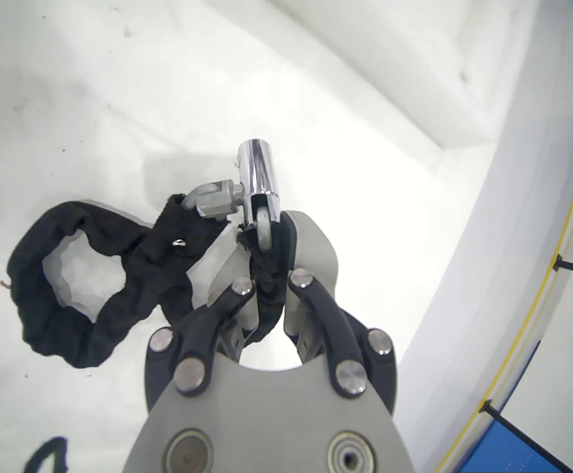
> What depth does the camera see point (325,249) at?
10.0 cm
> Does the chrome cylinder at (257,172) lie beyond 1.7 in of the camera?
yes
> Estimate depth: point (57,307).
13.6 cm
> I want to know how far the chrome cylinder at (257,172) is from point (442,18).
19.2 cm
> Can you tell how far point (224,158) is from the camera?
15.5 cm
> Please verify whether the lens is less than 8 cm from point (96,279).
no
